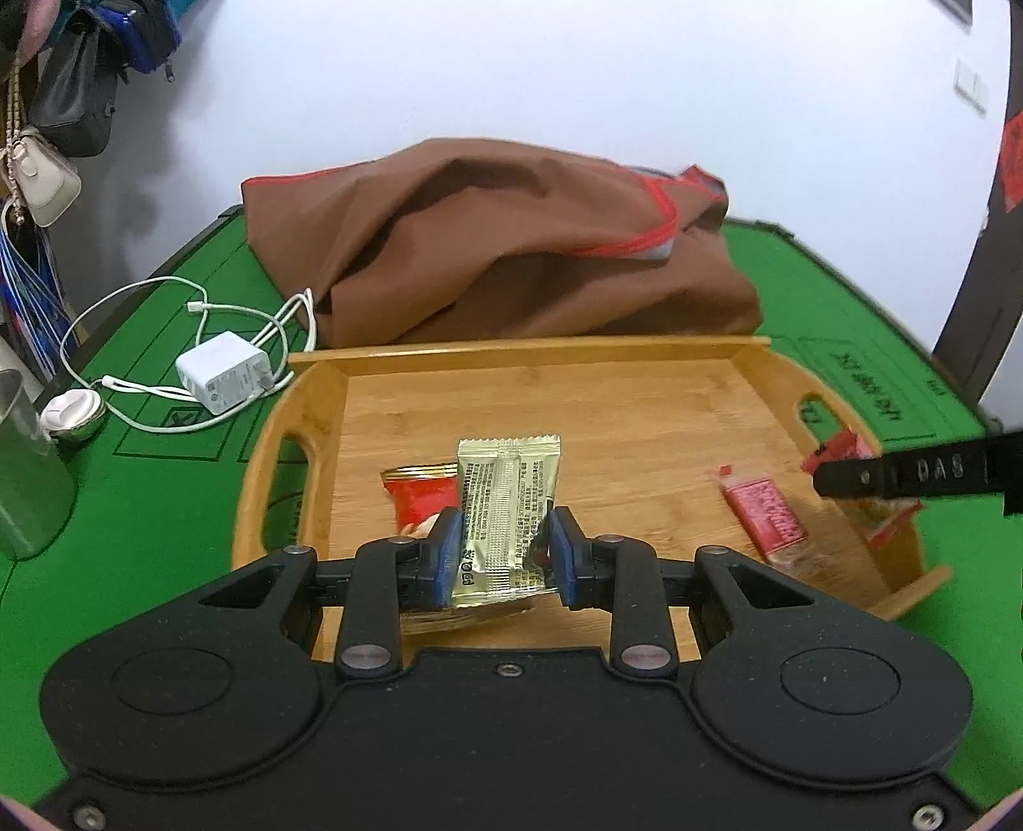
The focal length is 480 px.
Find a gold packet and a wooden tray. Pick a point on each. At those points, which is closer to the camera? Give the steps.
Gold packet: pixel (509, 505), depth ≈ 15.5 cm
Wooden tray: pixel (640, 349), depth ≈ 34.4 cm
Comparison: 15.5 < 34.4
Closer to the camera: gold packet
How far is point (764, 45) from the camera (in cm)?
55.9
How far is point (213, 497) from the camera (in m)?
0.240
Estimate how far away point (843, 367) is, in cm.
39.7
